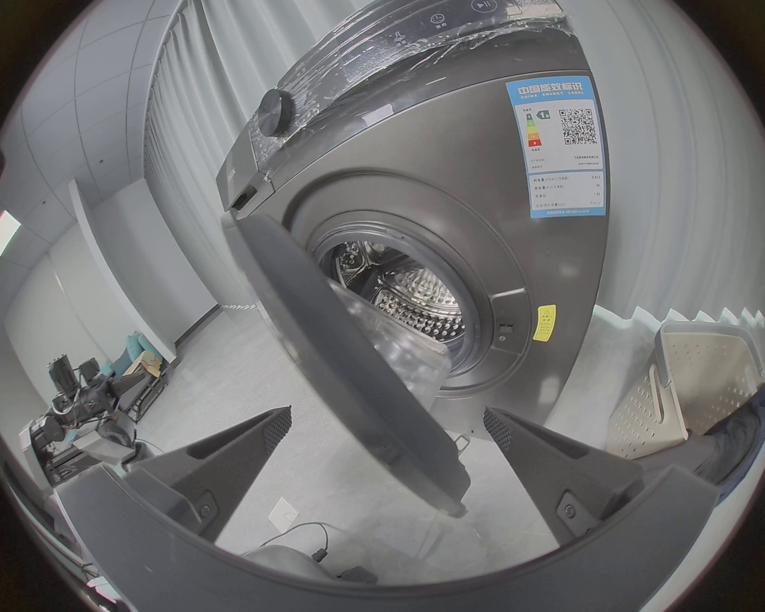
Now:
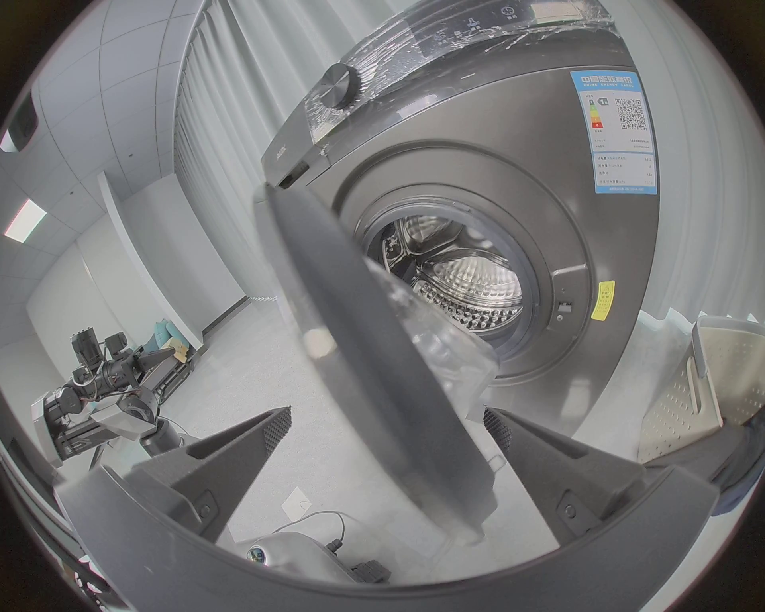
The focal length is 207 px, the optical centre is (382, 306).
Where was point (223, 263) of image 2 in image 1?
[194, 271]
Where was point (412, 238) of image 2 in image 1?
[373, 249]
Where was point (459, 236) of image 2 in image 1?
hidden
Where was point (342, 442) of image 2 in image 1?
[315, 452]
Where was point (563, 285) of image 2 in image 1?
[503, 308]
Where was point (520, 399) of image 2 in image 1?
[478, 408]
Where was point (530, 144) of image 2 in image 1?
[460, 169]
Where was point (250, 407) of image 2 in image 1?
[226, 419]
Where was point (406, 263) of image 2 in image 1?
[367, 274]
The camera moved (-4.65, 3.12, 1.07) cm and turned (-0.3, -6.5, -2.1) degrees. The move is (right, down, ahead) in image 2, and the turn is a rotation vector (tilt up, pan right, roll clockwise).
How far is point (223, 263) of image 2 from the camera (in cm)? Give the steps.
In image 1: (194, 271)
Lens distortion: too large to triangulate
Depth ≈ 294.0 cm
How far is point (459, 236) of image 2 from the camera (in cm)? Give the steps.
In image 1: hidden, so can't triangulate
Depth ≈ 54.3 cm
